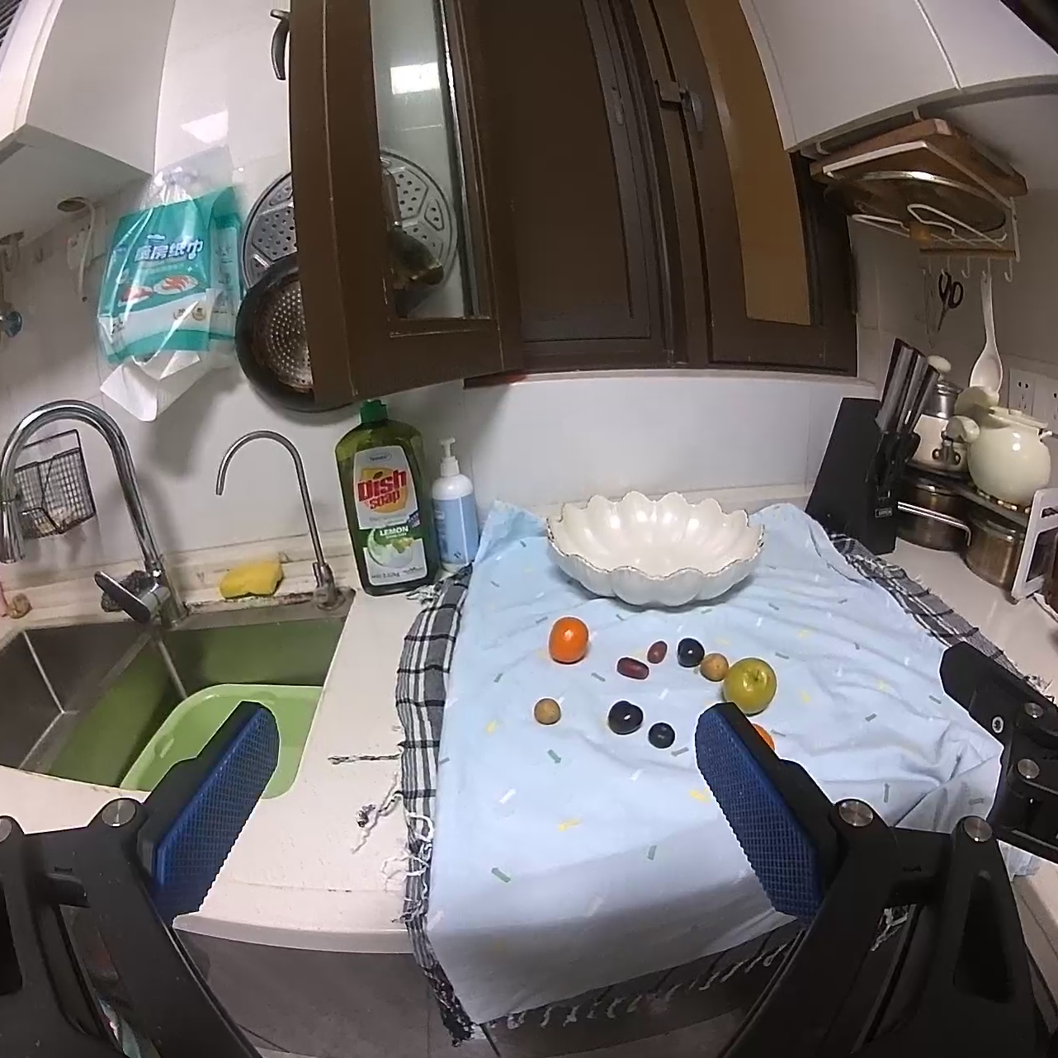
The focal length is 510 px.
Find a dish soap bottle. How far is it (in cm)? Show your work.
Position in the image: (389, 512)
Endpoints: (345, 503), (427, 488)
Span in the image = sqrt((427 - 345)**2 + (503 - 488)**2) = 83 px
True span ~ 10.7 cm
Depth = focal length * true span / span in the image = 510 * 10.7 / 83 = 65.7 cm
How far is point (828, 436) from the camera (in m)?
0.749
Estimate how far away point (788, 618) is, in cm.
50.9
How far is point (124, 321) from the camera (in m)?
0.515
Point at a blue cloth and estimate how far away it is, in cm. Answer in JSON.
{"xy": [586, 854], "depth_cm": 28.8}
